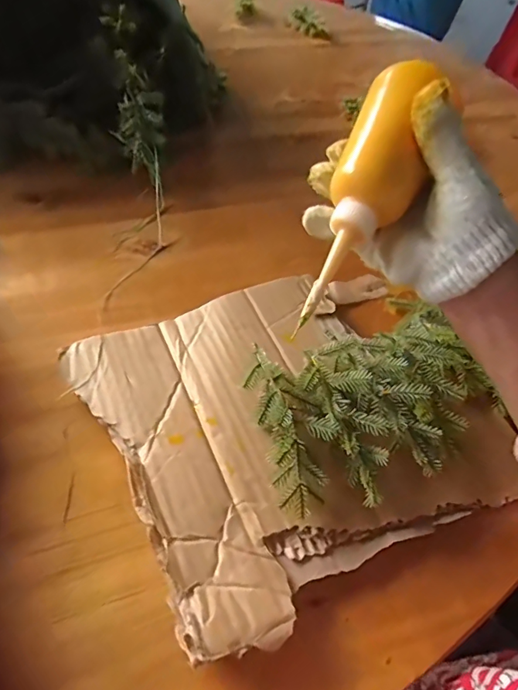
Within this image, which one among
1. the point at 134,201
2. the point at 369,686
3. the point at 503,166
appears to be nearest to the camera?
the point at 369,686

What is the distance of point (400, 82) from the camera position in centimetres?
27.6

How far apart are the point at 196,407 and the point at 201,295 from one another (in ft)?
0.405

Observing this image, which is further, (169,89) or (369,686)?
(169,89)

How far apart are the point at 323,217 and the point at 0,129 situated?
0.427m

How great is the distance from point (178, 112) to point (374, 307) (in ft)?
1.154

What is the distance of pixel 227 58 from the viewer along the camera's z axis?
31.33 inches

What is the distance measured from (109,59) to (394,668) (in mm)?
624

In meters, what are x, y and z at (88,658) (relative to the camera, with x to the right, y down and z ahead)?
(-0.094, 0.173, 0.242)

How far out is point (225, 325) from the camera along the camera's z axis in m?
0.367

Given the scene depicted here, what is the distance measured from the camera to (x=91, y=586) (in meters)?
0.261

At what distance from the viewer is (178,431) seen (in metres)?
0.306

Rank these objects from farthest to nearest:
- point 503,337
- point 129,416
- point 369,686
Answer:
1. point 129,416
2. point 503,337
3. point 369,686

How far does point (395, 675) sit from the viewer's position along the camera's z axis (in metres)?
0.242

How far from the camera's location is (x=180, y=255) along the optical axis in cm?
43.7

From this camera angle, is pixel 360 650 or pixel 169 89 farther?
pixel 169 89

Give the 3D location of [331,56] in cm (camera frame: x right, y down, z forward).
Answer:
(13.8, -54.8, 83.0)

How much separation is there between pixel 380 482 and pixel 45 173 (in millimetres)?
485

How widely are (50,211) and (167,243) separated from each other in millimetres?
144

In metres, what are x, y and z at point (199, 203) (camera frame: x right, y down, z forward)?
(-0.067, -0.160, 0.495)

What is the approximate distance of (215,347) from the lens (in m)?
0.354

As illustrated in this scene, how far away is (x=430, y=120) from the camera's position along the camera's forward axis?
0.864 feet

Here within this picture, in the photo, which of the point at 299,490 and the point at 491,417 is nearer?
the point at 299,490
